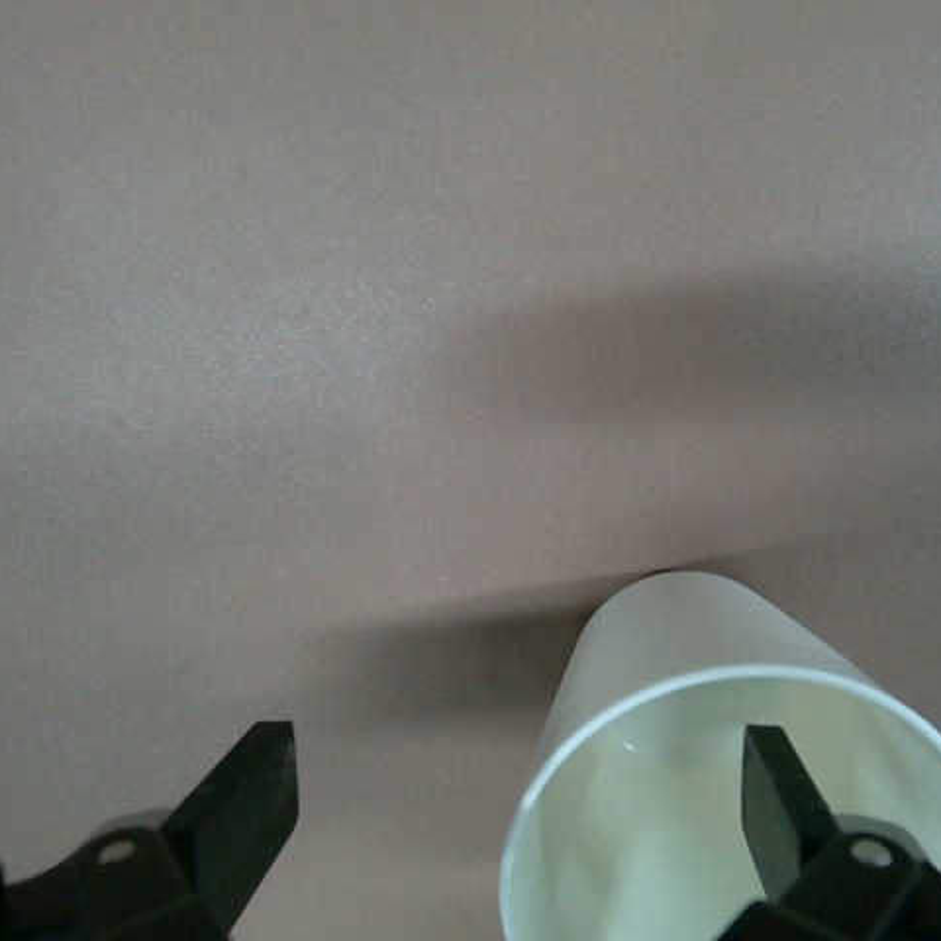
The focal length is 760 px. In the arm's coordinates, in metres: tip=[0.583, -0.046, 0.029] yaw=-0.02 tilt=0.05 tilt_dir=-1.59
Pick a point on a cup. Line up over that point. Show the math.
Cup: at (624, 851)
Going straight down, the gripper lands at: (519, 766)
Offset right in the image ≈ 0.023 m
Offset up in the image ≈ -0.024 m
Image right, in the arm's axes = (cos(yaw), sin(yaw)) = (cos(-0.02), sin(-0.02)) = (1.000, -0.020)
Image up, in the arm's axes = (-sin(yaw), cos(yaw)) = (0.020, 1.000)
Move = offset right * image right + offset up * image up = 0.023 * (1.000, -0.020) + (-0.024) * (0.020, 1.000) = (0.023, -0.024) m
Target = tip + move = (0.583, -0.046) + (0.023, -0.024) = (0.606, -0.070) m
Length of the move = sqrt(0.023^2 + (-0.024)^2) = 0.033 m
Lined up to begin with (within 0.02 m)? 0.033 >= 0.02, so no
